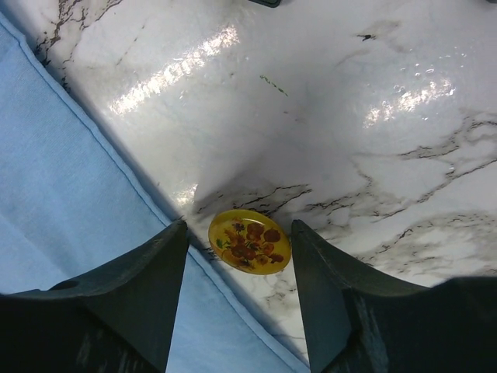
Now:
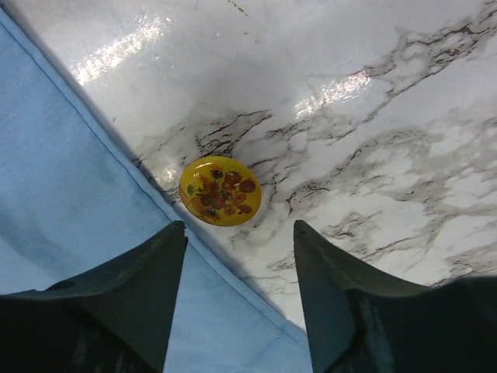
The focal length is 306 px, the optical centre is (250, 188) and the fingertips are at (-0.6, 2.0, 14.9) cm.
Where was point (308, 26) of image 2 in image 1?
[354, 105]
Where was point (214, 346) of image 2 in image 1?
out of view
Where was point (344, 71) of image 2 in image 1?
[394, 151]
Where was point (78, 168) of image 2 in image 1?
[127, 224]
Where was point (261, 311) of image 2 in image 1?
[295, 370]
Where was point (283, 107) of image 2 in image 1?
[324, 183]
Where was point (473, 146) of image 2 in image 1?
out of view
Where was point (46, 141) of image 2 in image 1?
[100, 200]
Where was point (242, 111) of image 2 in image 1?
[281, 184]
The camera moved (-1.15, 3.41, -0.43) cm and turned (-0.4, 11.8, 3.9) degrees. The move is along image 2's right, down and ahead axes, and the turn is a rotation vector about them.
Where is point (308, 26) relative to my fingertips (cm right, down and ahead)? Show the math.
In image 1: (354, 105)
Lens distortion: small
With the camera's turn undone = (354, 105) rotated by (0.4, -11.8, -3.9) degrees = (282, 102)
Disparity in y = 102 - 26 = 76 px
Pixels from centre = 102 - 188 = -86 px
Depth = (focal length * move down - pixels from centre * move ahead) / disparity = (306 * 3.41 - (-86) * (-0.43)) / 76 = (1043.46 - 36.98) / 76 = 1006.48 / 76 = 13.2 cm
Right of the camera = (x - centre x) * depth / focal length = (308 - 250) * 13.2 / 306 = 2.5 cm
Down from the camera = (y - centre y) * depth / focal length = (26 - 188) * 13.2 / 306 = -7.0 cm
From the fingertips = (right, down, depth) - fingertips = (2.5, -7.0, 13.2) - (-0.6, 2.0, 14.9) = (3.1, -9.0, -1.7) cm
Would closing now pinch that exact spot? no
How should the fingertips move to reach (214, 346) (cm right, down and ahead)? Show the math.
In image 1: out of view, so can't triangulate
Depth by eye ~ 21.7 cm
Right of the camera = (x - centre x) * depth / focal length = (214 - 250) * 21.7 / 306 = -2.6 cm
Down from the camera = (y - centre y) * depth / focal length = (346 - 188) * 21.7 / 306 = 11.2 cm
From the fingertips = (right, down, depth) - fingertips = (-2.6, 11.2, 21.7) - (-0.6, 2.0, 14.9) = (-2.0, 9.2, 6.8) cm
Would closing now pinch that exact spot? no
